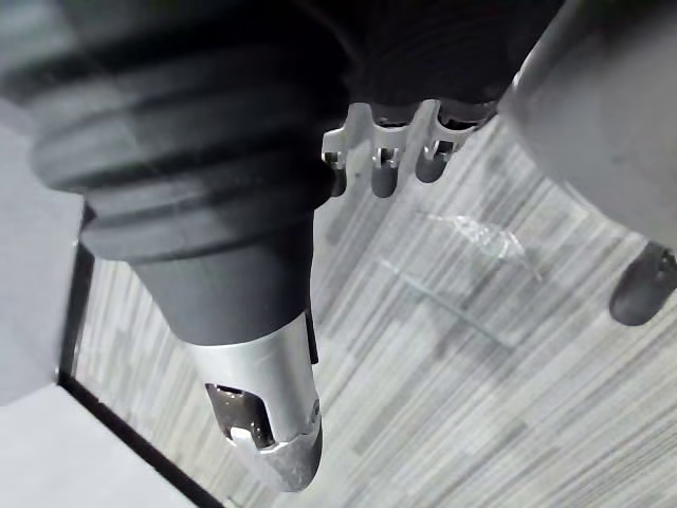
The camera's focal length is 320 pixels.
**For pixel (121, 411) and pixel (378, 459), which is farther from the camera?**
pixel (121, 411)

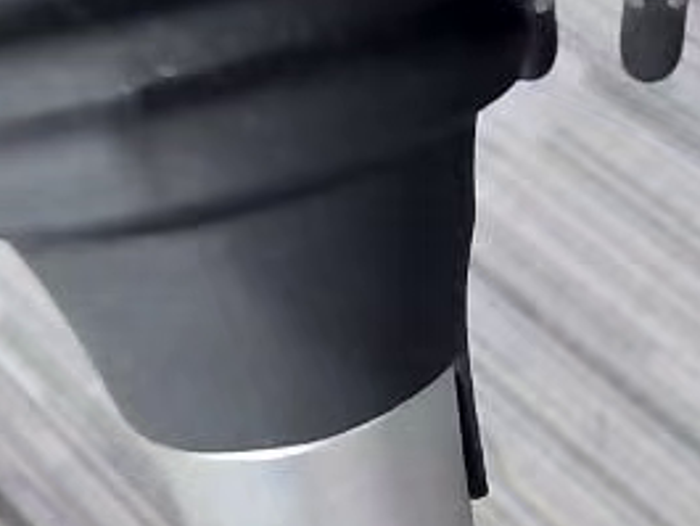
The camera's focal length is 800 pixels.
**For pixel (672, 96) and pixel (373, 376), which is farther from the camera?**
pixel (672, 96)

